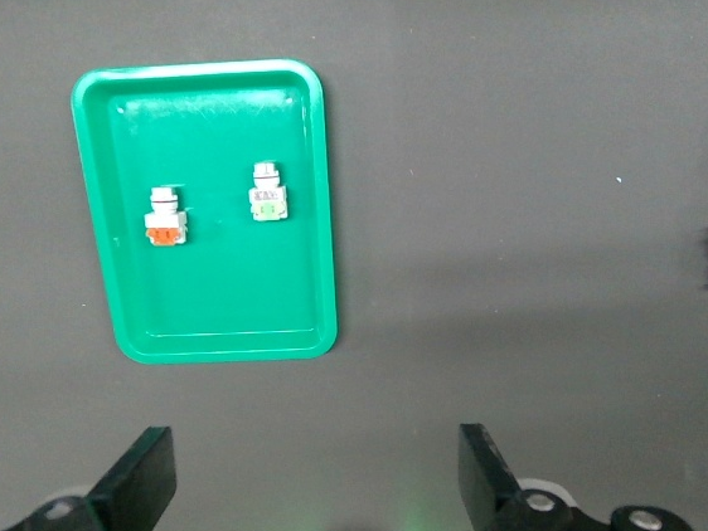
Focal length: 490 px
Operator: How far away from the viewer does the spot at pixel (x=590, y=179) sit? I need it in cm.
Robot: 55.1 cm
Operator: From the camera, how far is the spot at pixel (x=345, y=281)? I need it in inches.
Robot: 22.9 in
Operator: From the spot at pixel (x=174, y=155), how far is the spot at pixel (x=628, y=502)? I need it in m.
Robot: 0.738 m
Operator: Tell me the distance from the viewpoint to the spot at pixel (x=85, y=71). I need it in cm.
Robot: 52.5 cm
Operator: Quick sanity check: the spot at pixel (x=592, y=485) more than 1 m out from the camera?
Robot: no
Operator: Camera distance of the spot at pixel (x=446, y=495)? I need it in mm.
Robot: 658 mm
